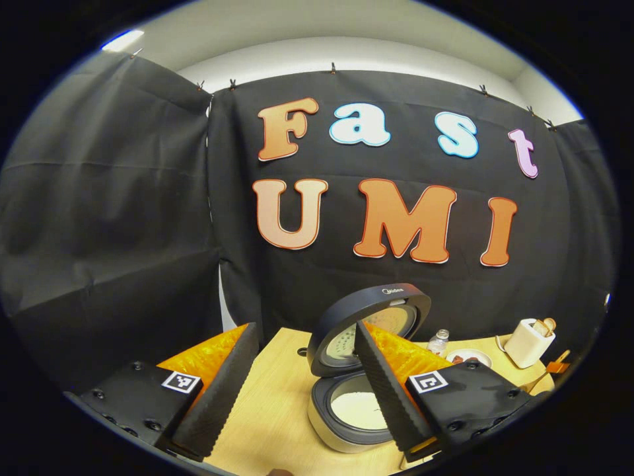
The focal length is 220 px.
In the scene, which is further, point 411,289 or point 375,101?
point 375,101

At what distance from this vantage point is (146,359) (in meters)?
0.46

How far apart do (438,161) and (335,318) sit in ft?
2.44

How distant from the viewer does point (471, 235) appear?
662 millimetres

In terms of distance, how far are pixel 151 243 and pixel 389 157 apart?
0.95 metres

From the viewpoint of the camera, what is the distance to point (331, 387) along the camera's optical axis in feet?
1.11

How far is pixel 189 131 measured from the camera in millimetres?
747

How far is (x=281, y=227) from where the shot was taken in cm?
87.5

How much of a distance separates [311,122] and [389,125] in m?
0.32

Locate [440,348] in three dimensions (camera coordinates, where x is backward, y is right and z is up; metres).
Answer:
(-0.473, 0.378, -0.371)

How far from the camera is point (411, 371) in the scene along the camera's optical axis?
0.08m

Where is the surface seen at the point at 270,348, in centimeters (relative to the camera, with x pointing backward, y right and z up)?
(-68.2, -16.9, -47.4)

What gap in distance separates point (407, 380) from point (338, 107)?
0.96m

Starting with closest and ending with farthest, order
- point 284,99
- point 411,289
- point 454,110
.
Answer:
point 411,289 < point 454,110 < point 284,99

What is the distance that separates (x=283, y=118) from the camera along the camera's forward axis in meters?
0.79

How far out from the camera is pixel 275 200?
86.0 centimetres

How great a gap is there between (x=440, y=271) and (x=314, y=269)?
512 mm

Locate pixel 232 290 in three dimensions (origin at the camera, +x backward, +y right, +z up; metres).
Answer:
(-0.996, -0.431, -0.308)

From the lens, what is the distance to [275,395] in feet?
1.42

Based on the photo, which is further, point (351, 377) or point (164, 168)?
point (164, 168)

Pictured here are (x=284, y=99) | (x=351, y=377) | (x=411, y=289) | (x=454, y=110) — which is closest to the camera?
(x=411, y=289)

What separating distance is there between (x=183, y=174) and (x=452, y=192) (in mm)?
1097

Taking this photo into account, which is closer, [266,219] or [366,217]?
[366,217]
